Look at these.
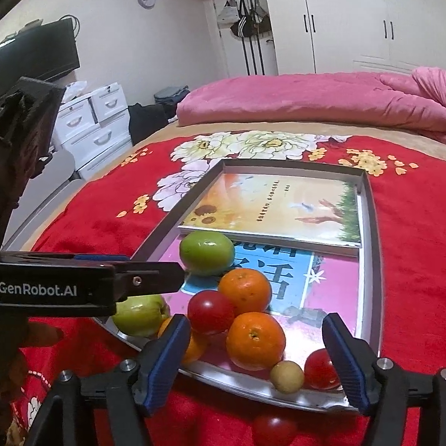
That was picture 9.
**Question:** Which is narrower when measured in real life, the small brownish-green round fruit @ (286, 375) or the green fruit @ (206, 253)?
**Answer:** small brownish-green round fruit

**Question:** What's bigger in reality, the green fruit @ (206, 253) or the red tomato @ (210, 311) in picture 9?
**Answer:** green fruit

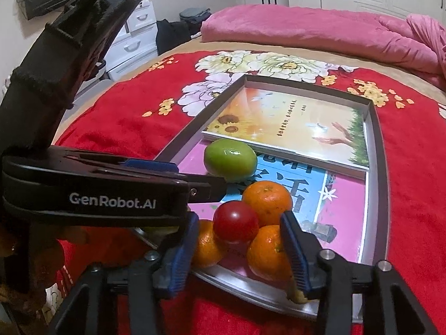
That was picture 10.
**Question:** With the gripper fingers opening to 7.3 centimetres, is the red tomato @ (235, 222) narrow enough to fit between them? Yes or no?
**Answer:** yes

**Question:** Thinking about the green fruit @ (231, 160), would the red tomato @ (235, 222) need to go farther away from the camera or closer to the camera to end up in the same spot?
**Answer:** farther

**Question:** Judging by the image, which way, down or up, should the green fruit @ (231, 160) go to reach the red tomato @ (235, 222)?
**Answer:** down

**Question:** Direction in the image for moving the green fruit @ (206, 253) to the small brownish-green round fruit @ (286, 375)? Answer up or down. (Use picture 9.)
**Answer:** down

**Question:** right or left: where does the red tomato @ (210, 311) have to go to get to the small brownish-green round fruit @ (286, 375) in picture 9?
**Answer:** right

